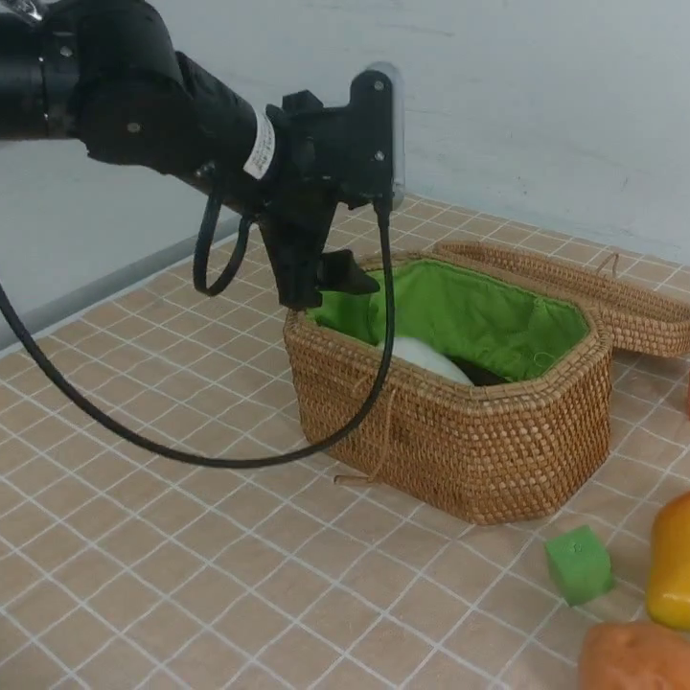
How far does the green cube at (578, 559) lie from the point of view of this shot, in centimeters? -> 58.7 centimeters.
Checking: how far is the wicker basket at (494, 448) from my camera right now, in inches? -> 24.0 inches.
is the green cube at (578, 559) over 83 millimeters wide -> No.
